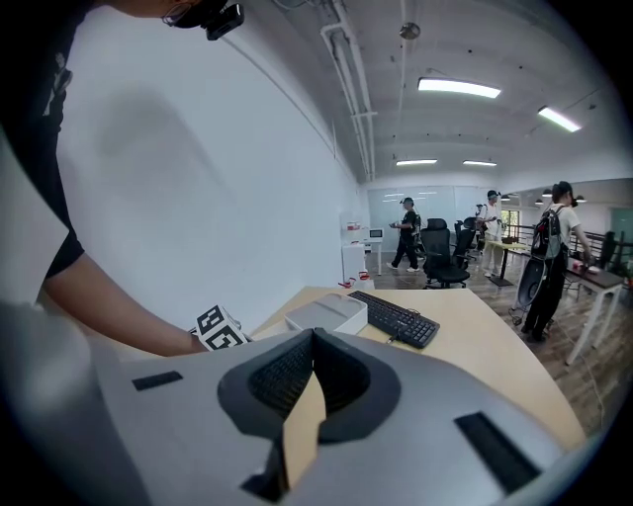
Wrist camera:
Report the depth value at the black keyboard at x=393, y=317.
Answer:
The camera is 50.2 cm from the black keyboard at x=393, y=317.
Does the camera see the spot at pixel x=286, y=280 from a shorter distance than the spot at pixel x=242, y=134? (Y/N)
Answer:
N.
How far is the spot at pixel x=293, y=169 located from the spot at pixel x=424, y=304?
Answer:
Somewhere around 103.0 cm.
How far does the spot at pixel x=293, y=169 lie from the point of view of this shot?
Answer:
Roughly 85.4 cm.
